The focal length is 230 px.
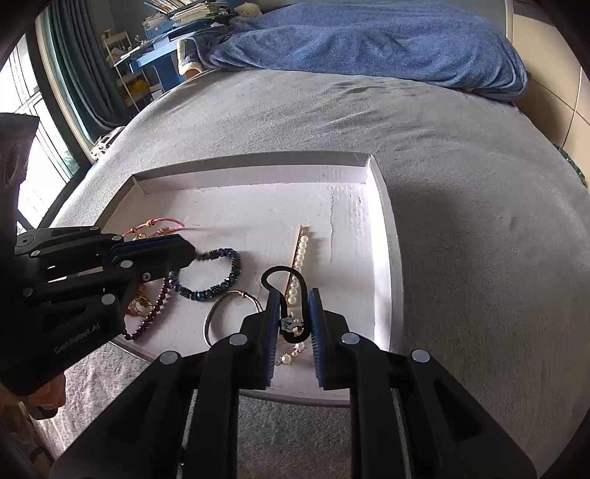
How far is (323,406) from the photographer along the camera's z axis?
0.279 feet

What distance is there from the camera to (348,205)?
19.4cm

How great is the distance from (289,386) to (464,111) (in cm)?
60.0

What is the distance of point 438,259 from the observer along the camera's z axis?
0.508 ft

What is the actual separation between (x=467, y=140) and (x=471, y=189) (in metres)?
0.150

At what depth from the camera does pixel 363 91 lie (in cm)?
39.7

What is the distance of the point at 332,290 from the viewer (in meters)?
0.152

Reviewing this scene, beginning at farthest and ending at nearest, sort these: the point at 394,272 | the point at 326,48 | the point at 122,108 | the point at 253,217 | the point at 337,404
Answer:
the point at 122,108 → the point at 326,48 → the point at 253,217 → the point at 394,272 → the point at 337,404

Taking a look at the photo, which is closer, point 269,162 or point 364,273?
point 364,273

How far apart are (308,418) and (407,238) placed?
0.153m

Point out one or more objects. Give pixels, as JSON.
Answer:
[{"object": "black hair tie", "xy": [282, 280]}, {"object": "blue beaded bracelet", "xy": [218, 273]}]

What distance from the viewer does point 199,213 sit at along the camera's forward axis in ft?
0.711

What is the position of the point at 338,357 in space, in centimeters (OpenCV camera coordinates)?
(1.6, 4.1, 7.1)

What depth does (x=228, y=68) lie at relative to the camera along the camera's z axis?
677 millimetres

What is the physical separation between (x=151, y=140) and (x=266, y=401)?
515mm

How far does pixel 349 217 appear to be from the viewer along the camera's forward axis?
186 mm

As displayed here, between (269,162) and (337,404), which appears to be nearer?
(337,404)

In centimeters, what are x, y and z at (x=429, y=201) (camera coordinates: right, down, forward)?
(13.5, -4.0, 19.2)
